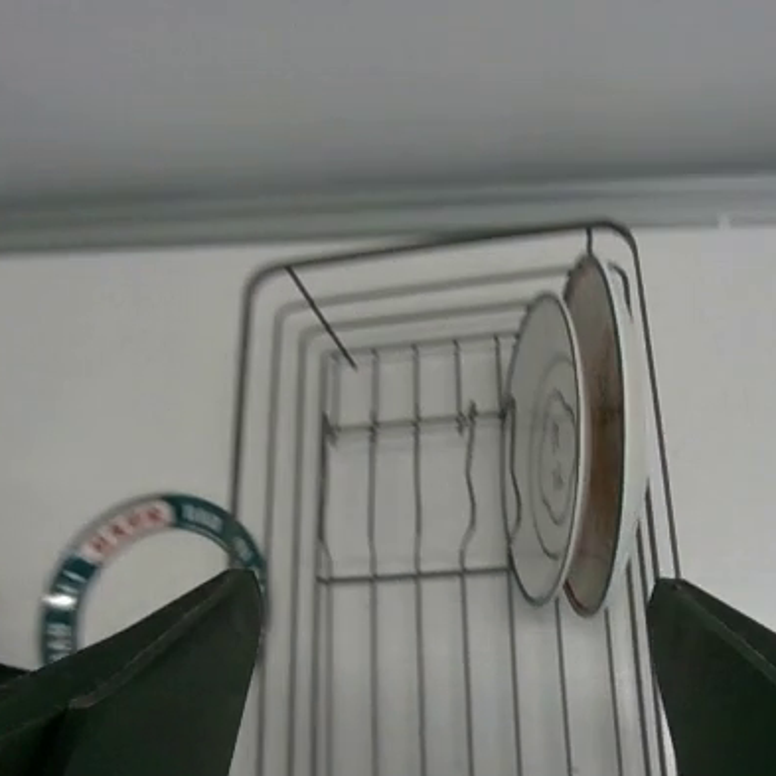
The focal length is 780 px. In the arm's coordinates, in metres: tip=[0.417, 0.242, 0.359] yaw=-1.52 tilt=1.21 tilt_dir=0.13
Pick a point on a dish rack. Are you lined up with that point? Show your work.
Dish rack: at (459, 775)
Spot straight below the gripper: (569, 709)
Offset right in the picture ≈ -0.072 m
Offset up in the picture ≈ -0.039 m
Picture right, in the arm's axes = (cos(yaw), sin(yaw)) = (cos(-1.52), sin(-1.52)) = (0.051, -0.999)
Picture up, in the arm's axes = (-sin(yaw), cos(yaw)) = (0.999, 0.051)
Move = offset right · picture right + offset up · picture up = -0.072 · (0.051, -0.999) + (-0.039) · (0.999, 0.051) = (-0.043, 0.070) m
Target = tip + move = (0.417, 0.242) + (-0.043, 0.070) = (0.374, 0.312) m
Length of the move = √((-0.043)² + 0.070²) = 0.082 m
Lined up (within 0.02 m)? 0.082 ≥ 0.02, so no
